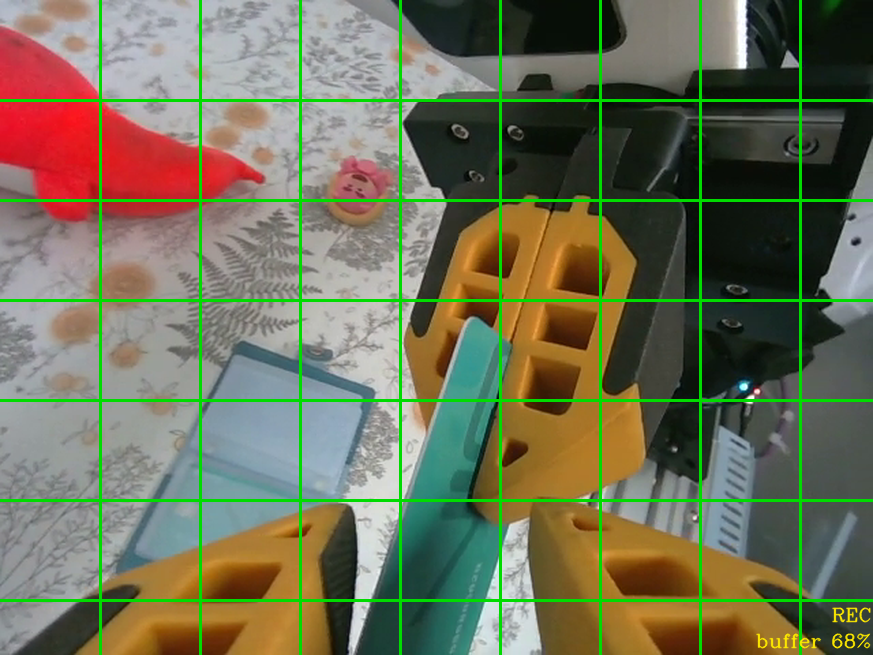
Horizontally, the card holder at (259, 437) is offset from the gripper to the left.
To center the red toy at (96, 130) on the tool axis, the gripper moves 23.1cm to the left and 3.9cm up.
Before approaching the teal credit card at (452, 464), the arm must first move 0.2cm to the right and 0.6cm up.
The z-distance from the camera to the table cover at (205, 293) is 39.6cm.
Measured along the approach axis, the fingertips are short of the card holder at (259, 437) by 21.0cm.
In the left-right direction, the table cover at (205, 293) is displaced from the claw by 17.2cm to the left.
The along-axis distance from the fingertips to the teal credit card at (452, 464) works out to 1.0cm.
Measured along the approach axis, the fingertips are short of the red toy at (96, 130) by 30.8cm.
